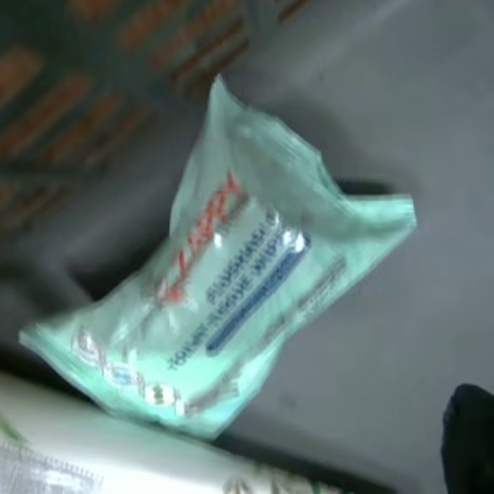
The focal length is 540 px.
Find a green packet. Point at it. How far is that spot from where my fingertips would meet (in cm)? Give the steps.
Where the fingertips would meet: at (166, 414), depth ≈ 9.5 cm
Green packet: at (167, 349), depth ≈ 17.4 cm
Forward = object depth - fingertip depth = 17.4 - 9.5 = 7.9 cm
Right of the fingertips ≈ -0.1 cm
Down from the fingertips ≈ 0.7 cm
Straight-line distance = √(forward² + right² + down²) = √(7.9² + (-0.1)² + 0.7²) = 7.9 cm
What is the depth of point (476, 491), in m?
0.078
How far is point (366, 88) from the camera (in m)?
0.188
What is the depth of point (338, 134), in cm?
19.2
